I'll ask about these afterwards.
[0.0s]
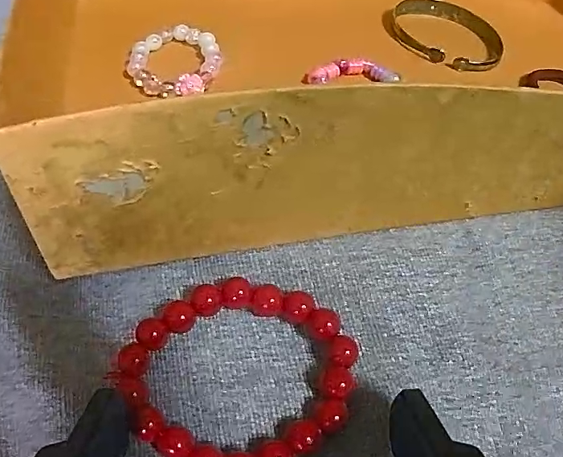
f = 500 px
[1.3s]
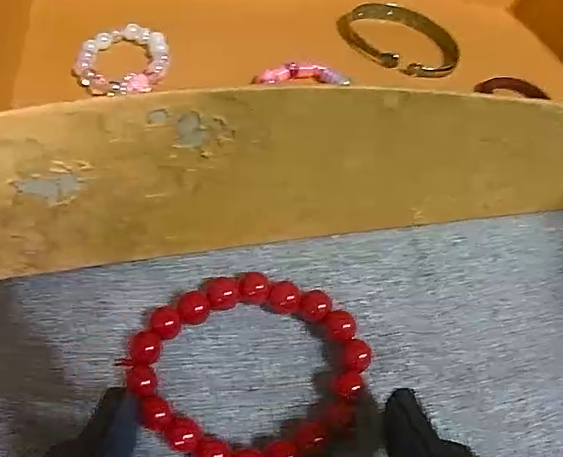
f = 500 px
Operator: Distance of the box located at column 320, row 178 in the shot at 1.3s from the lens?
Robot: 13.7 cm.
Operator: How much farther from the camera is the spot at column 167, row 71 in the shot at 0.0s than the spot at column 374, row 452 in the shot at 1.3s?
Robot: 7.7 cm.
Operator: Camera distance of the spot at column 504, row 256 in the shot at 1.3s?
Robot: 17.3 cm.
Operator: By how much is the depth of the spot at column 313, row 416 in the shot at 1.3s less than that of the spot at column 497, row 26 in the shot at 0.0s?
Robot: 15.1 cm.
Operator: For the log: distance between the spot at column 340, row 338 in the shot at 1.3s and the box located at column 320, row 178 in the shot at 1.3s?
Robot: 4.6 cm.
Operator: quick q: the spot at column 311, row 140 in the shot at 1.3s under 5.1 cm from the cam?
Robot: No.
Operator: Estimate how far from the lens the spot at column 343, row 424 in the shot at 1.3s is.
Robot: 12.2 cm.
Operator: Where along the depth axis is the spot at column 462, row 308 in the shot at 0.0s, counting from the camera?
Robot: 14.9 cm.
